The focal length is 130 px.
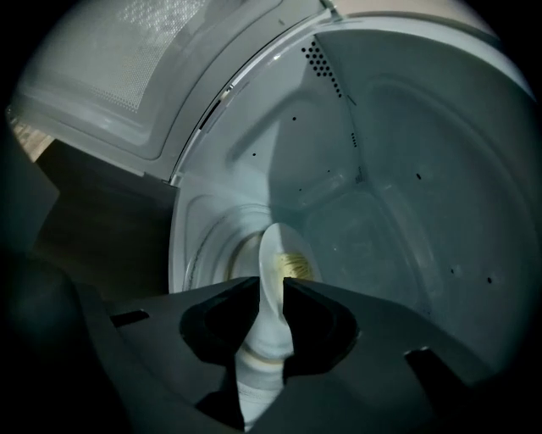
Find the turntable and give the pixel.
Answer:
[212,255]

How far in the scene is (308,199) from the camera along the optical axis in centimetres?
27.0

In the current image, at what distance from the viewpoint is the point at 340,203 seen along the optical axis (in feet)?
0.829

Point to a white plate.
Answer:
(273, 255)
